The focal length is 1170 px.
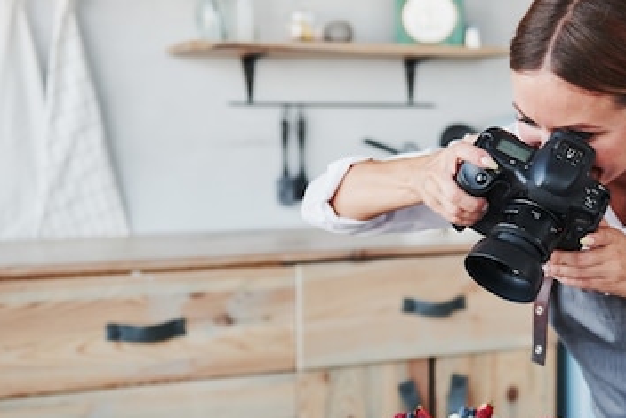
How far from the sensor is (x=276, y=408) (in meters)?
2.65

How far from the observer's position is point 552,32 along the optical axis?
4.59ft

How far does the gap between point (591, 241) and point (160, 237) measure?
187 cm

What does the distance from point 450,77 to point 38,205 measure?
1.25 metres

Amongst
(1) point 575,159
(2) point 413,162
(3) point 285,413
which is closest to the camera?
(1) point 575,159

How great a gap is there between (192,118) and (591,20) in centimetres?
190

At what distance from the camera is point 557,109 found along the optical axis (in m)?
1.39

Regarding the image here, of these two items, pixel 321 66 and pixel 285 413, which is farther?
pixel 321 66

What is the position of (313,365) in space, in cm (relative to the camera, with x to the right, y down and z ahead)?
(0, 36, 268)

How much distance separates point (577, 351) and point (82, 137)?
66.4 inches

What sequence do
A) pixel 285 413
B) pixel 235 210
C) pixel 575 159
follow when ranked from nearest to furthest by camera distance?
1. pixel 575 159
2. pixel 285 413
3. pixel 235 210

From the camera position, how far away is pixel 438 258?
278 centimetres

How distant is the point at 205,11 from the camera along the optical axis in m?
3.02

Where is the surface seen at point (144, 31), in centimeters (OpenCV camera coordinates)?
(-44, -47, 310)

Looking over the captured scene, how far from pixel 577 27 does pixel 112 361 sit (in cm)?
145

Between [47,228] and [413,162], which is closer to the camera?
[413,162]

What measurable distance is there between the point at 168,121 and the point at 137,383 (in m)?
0.87

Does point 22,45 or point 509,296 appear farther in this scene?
point 22,45

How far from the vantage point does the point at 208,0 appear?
3023 millimetres

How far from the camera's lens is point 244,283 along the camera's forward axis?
2604 millimetres

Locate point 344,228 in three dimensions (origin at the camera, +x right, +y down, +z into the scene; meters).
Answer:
(0.05, 0.03, 1.78)

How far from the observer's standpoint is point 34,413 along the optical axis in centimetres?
244

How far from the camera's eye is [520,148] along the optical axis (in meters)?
1.35
